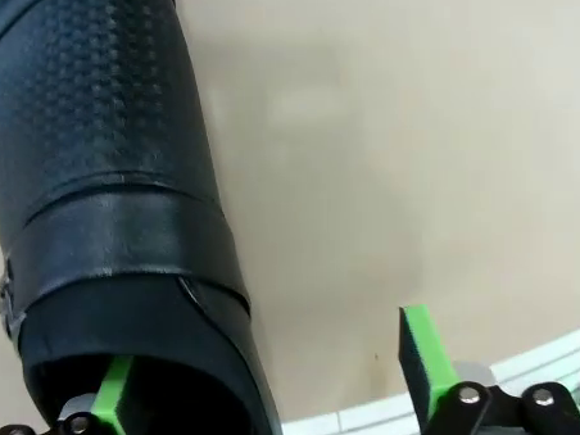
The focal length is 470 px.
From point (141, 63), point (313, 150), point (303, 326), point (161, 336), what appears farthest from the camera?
point (303, 326)

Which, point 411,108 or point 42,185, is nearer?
point 42,185

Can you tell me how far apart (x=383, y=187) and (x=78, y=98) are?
0.440 feet

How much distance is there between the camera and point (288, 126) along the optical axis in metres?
0.192

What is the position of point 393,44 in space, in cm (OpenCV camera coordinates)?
(4.6, -7.5, 19.0)

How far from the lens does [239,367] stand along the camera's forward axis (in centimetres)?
11.1

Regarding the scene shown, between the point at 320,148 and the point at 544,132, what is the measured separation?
121mm

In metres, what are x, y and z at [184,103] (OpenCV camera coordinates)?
(-0.033, -0.035, 0.139)

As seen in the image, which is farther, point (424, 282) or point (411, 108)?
point (424, 282)

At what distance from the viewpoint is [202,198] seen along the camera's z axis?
13.1 cm

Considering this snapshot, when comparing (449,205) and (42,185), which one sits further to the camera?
(449,205)

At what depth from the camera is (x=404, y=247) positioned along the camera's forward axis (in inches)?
8.46

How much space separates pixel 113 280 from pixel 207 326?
26 millimetres

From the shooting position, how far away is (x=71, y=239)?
0.362 ft

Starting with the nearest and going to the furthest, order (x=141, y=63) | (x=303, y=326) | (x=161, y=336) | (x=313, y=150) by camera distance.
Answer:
1. (x=161, y=336)
2. (x=141, y=63)
3. (x=313, y=150)
4. (x=303, y=326)

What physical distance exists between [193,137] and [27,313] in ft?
0.232

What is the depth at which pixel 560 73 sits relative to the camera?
0.207 metres

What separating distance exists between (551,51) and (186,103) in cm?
18.5

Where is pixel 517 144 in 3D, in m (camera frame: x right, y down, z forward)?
(0.114, -0.035, 0.212)

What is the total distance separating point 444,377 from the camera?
10.4 centimetres

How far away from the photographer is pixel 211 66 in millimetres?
180

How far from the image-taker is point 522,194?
219 millimetres
